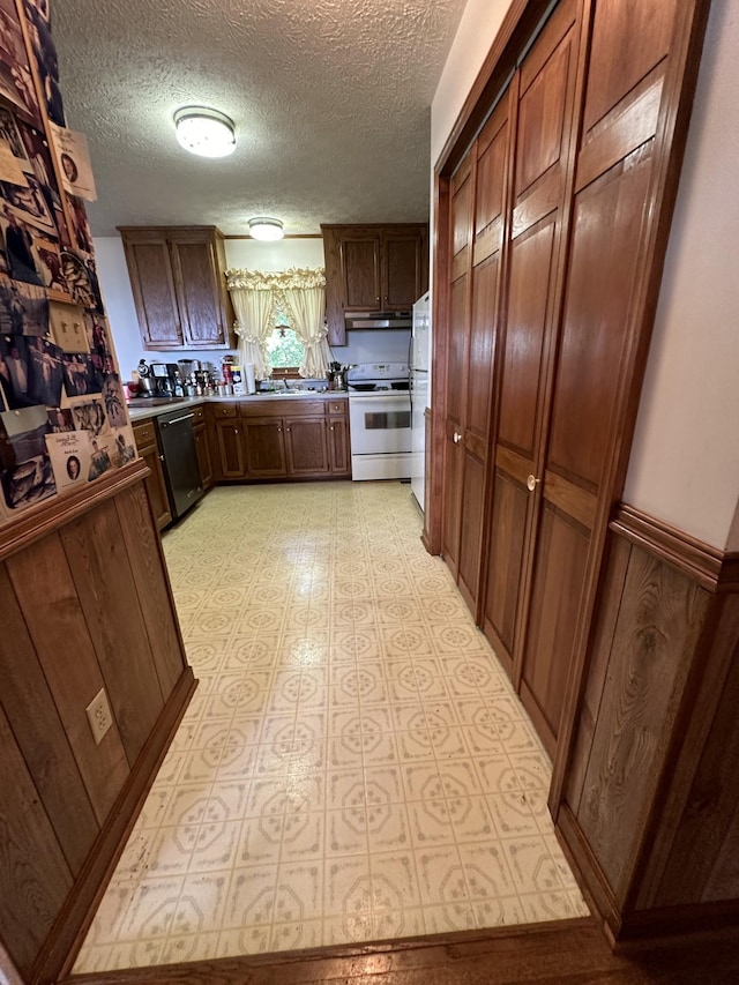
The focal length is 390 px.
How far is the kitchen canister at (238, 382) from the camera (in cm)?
422.7
